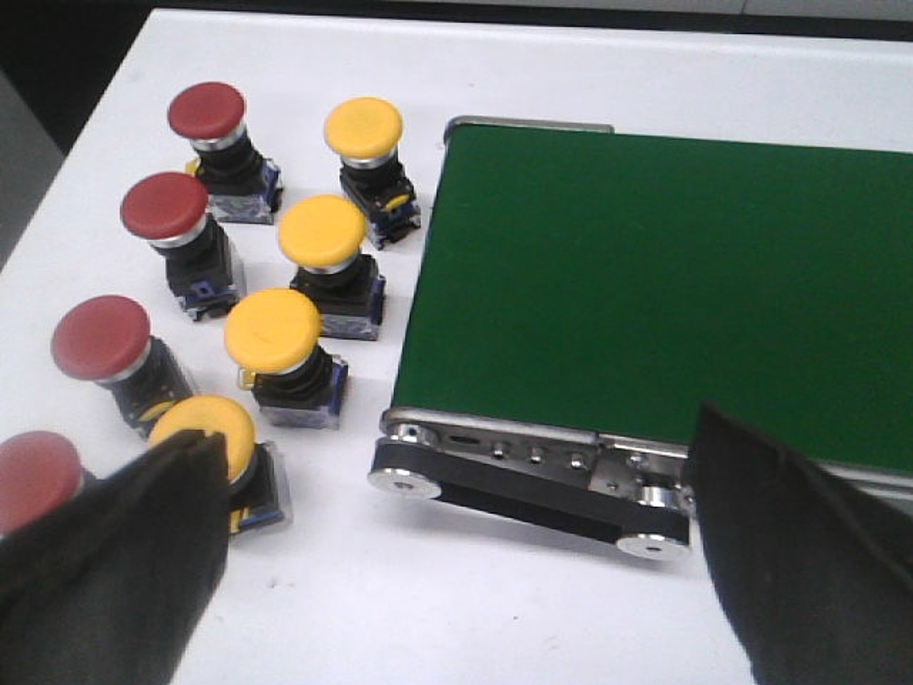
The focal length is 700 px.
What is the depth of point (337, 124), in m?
0.336
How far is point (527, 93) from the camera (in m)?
0.446
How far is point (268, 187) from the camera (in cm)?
39.2
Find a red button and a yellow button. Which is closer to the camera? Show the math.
Red button: at (100, 341), depth ≈ 27.9 cm
Yellow button: at (363, 129), depth ≈ 33.3 cm
Depths: 27.9 < 33.3
Answer: red button
